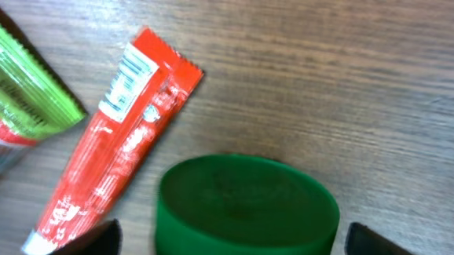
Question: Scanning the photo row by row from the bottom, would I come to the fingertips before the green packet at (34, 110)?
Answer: Yes.

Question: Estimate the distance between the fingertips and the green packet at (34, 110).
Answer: 110 millimeters.

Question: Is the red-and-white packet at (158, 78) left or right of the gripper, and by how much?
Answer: Left: 34 millimeters.

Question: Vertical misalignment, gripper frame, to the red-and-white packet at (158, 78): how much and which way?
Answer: Up: 49 millimeters.

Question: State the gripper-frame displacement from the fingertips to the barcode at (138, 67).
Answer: Left: 43 millimeters, up: 53 millimeters and forward: 47 millimeters.

